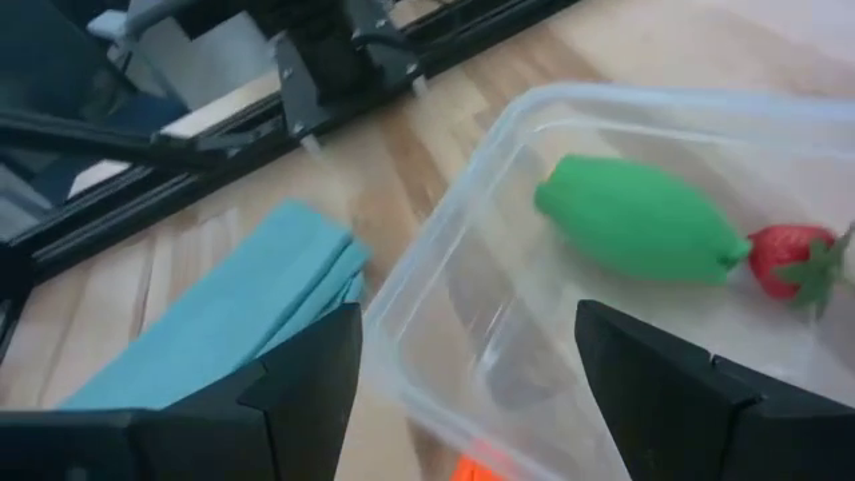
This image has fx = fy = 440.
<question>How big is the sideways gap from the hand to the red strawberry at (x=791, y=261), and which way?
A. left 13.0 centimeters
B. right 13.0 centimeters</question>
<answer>B</answer>
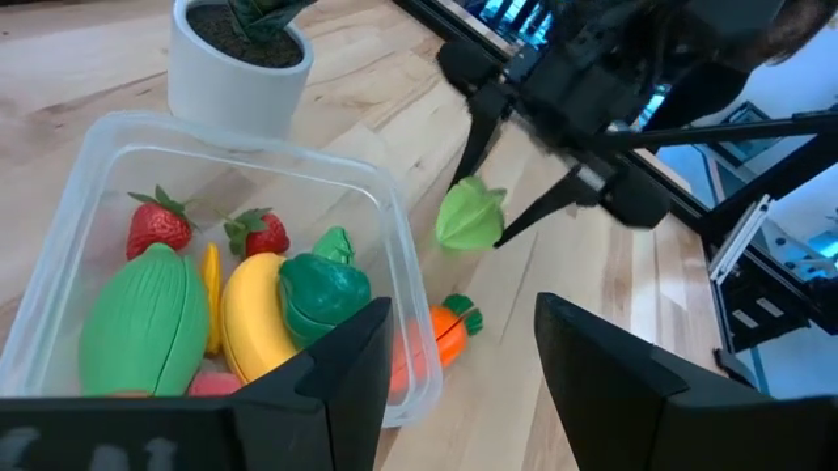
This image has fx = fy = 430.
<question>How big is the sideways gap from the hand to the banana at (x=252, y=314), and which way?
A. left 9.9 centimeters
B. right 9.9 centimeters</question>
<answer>A</answer>
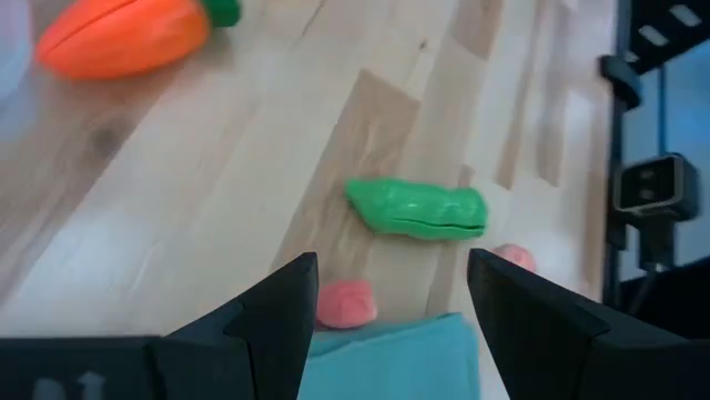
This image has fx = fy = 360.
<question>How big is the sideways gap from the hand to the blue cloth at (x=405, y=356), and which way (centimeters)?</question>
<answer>right 1.3 centimeters</answer>
